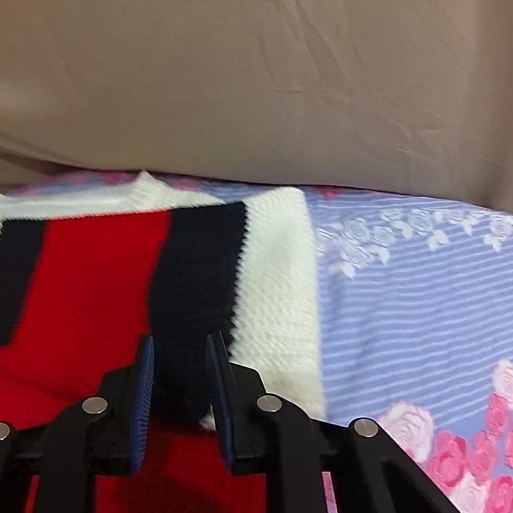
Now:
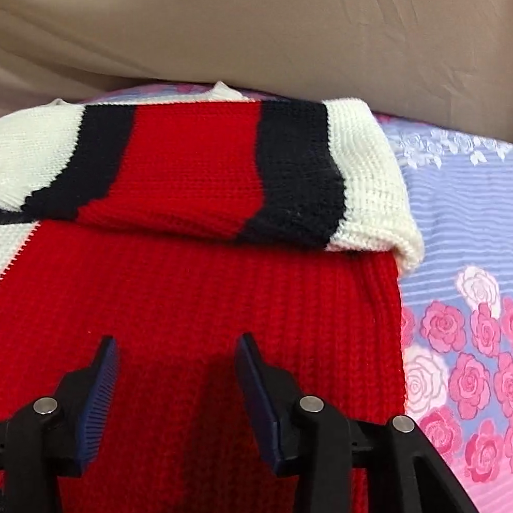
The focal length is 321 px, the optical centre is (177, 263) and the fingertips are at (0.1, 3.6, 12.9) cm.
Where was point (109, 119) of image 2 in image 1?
[22, 239]
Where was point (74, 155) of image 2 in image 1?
out of view
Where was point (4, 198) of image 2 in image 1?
out of view
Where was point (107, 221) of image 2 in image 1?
[12, 373]
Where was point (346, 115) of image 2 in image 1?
[269, 215]
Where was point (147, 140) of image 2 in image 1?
[54, 268]
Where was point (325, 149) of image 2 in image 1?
[233, 273]
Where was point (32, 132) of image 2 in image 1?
out of view
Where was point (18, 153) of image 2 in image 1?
out of view
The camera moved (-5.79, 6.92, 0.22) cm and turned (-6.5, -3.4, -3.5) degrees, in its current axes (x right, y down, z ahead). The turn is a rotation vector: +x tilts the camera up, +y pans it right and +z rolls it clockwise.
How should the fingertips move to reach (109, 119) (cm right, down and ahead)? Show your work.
Match in image 1: (22, 239)
Lens distortion: too large to triangulate
Depth by eye ≈ 25.6 cm
Right of the camera ≈ -6.0 cm
Down from the camera ≈ -12.6 cm
Offset = (right, down, depth) - fingertips = (-6.0, -12.6, 25.6) - (0.1, 3.6, 12.9) = (-6.1, -16.2, 12.7) cm
If I closed now, would that point be between the fingertips? no
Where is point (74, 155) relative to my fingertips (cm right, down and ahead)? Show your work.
Match in image 1: out of view, so can't triangulate
Depth by eye ≈ 23.9 cm
Right of the camera ≈ -8.3 cm
Down from the camera ≈ -8.7 cm
Offset = (right, down, depth) - fingertips = (-8.3, -8.7, 23.9) - (0.1, 3.6, 12.9) = (-8.4, -12.3, 11.0) cm
If I closed now, would that point be between the fingertips? no
